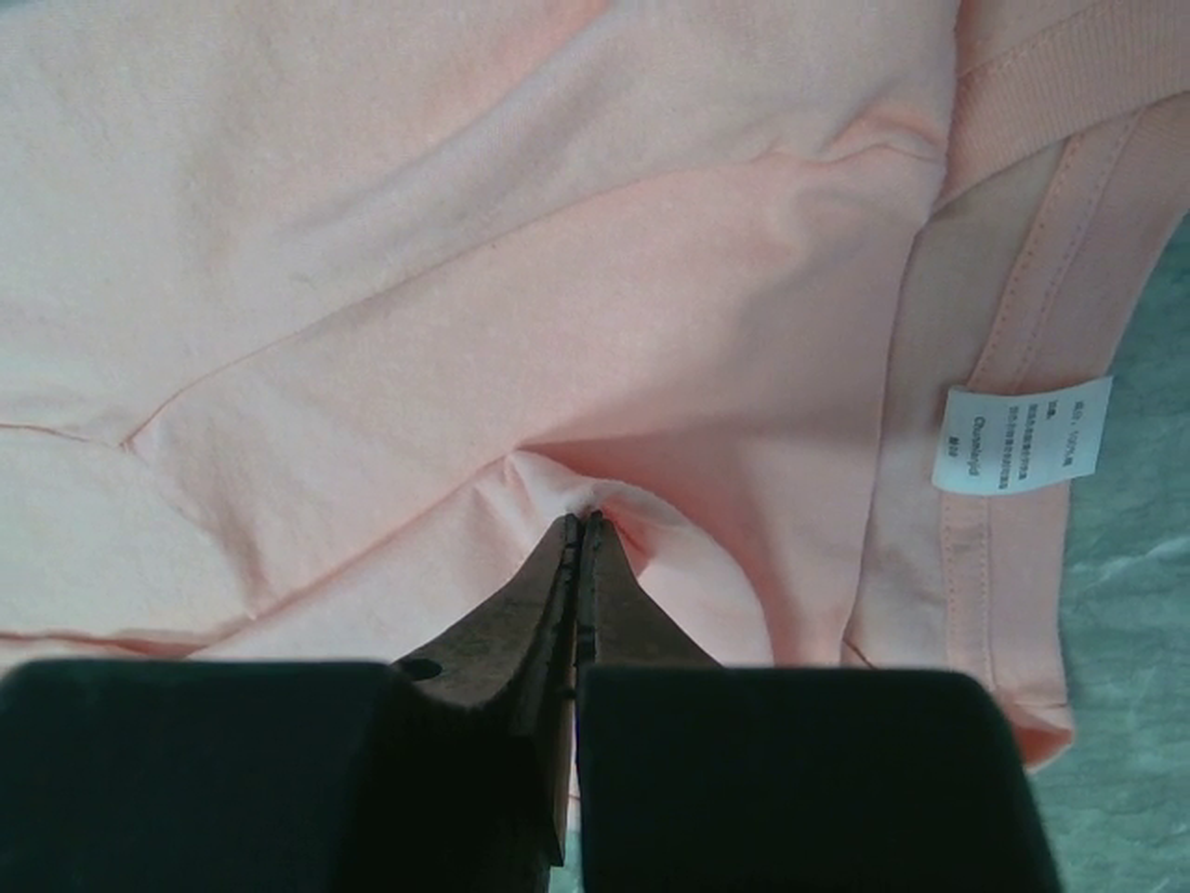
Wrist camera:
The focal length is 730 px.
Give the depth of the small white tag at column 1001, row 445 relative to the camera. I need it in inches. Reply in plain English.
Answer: The z-distance from the camera to the small white tag at column 1001, row 445 is 6.4 in.
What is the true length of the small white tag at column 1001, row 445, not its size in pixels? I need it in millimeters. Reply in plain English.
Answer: At its longest, the small white tag at column 1001, row 445 measures roughly 35 mm.
